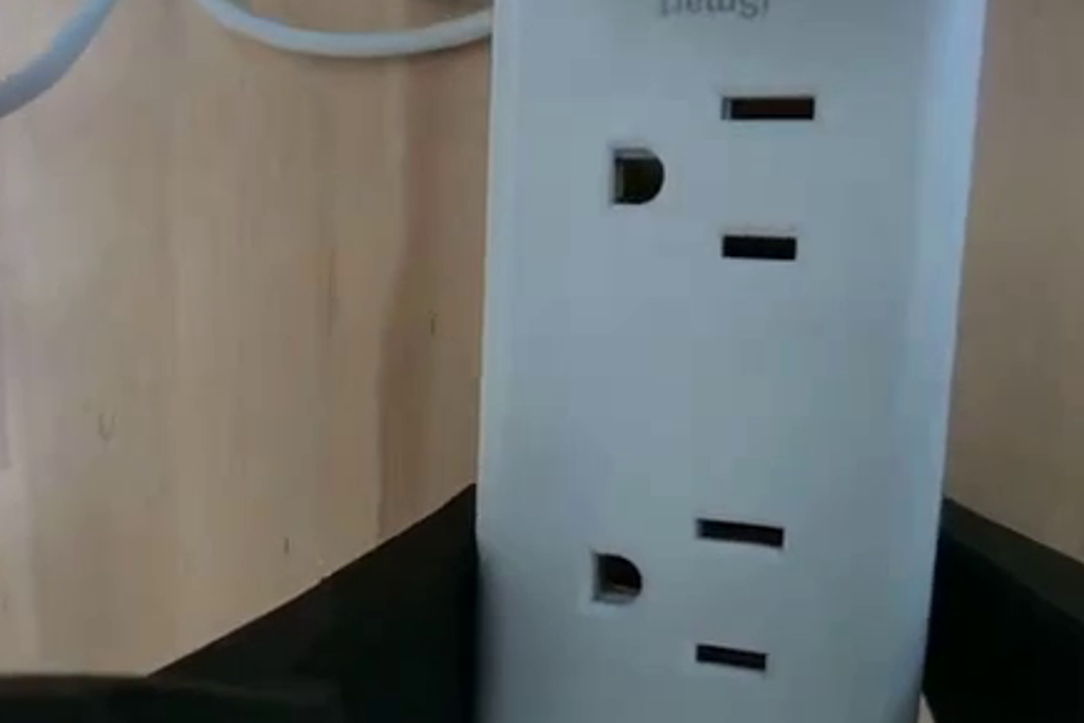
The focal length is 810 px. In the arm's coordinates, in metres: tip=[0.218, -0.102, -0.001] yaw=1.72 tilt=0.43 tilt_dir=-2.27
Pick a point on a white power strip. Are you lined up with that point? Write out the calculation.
White power strip: at (723, 312)
Spot straight below the gripper: (693, 536)
Offset right in the picture ≈ 0.009 m
Offset up in the picture ≈ 0.028 m
Picture right, in the arm's axes = (cos(yaw), sin(yaw)) = (cos(1.72), sin(1.72)) = (-0.149, 0.989)
Picture up, in the arm's axes = (-sin(yaw), cos(yaw)) = (-0.989, -0.149)
Move = offset right × picture right + offset up × picture up = 0.009 × (-0.149, 0.989) + 0.028 × (-0.989, -0.149) = (-0.029, 0.005) m
Goal = tip + move = (0.218, -0.102) + (-0.029, 0.005) = (0.189, -0.097) m
Distance to move = √((-0.029)² + 0.005²) = 0.029 m
Lined up (within 0.02 m)? 0.029 ≥ 0.02, so no
